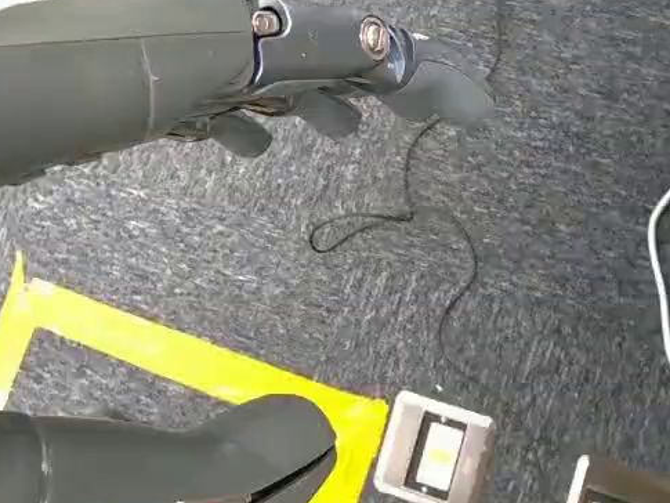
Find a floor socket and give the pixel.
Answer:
(435, 449)

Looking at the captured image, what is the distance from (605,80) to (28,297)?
85.7 cm

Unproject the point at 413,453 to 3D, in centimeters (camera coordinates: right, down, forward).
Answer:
(9.5, 24.6, 71.7)

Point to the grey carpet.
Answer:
(572, 195)

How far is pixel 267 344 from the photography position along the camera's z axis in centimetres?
78.4

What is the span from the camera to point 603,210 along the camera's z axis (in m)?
0.72

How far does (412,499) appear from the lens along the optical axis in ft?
2.33

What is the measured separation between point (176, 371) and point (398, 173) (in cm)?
40.2

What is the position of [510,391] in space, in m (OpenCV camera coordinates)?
(0.210, 0.168, 0.707)

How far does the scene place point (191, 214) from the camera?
841mm

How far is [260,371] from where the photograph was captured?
2.558 feet

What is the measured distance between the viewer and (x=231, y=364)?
79.1 cm

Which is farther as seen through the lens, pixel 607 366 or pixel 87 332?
pixel 87 332

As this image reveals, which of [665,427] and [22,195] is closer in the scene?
[665,427]

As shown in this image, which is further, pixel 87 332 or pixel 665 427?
pixel 87 332

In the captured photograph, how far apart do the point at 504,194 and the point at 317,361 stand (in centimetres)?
32.1

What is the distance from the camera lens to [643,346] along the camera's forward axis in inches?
26.96

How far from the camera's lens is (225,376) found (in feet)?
2.59

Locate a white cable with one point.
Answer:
(654, 228)

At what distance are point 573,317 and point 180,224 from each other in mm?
536
